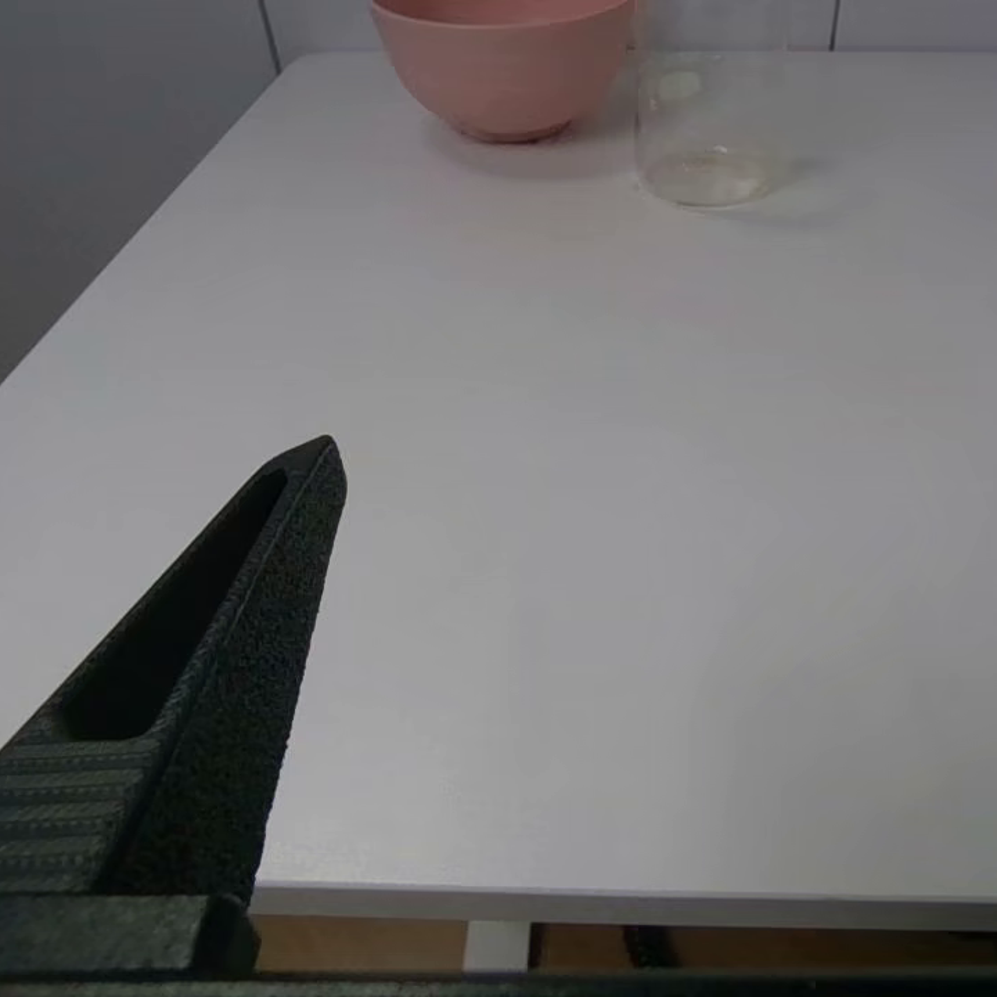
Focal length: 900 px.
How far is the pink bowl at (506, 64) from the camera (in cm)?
49.1
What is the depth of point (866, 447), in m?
0.323
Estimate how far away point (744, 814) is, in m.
0.224
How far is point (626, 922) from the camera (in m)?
0.216
